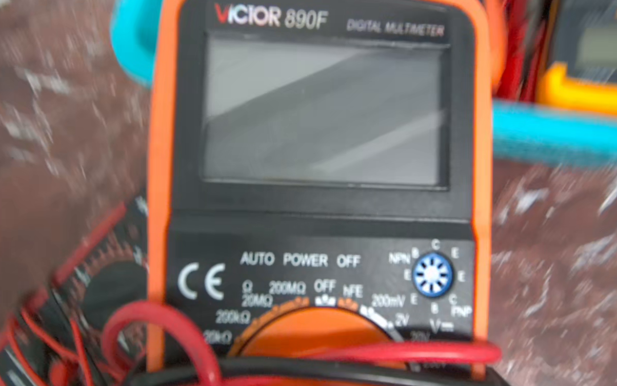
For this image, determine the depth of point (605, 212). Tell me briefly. That's 247 millimeters.
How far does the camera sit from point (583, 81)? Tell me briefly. It's about 182 millimeters away.
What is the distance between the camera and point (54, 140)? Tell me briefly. Estimated at 291 millimeters.
